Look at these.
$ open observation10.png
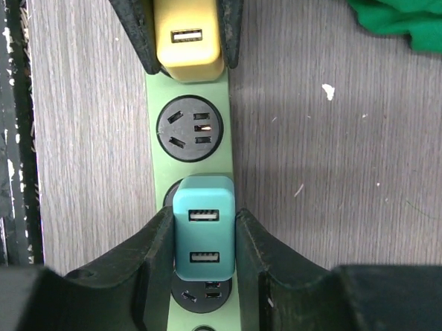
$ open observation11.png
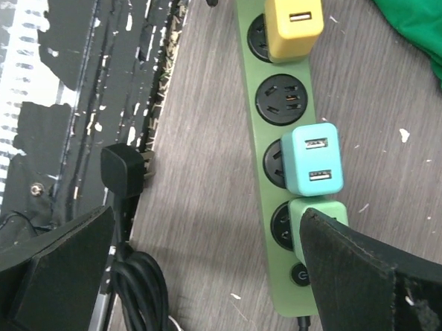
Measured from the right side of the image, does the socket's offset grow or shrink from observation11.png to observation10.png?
Grow.
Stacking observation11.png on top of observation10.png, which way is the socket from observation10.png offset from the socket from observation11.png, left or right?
Left.
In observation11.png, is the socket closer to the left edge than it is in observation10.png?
No.
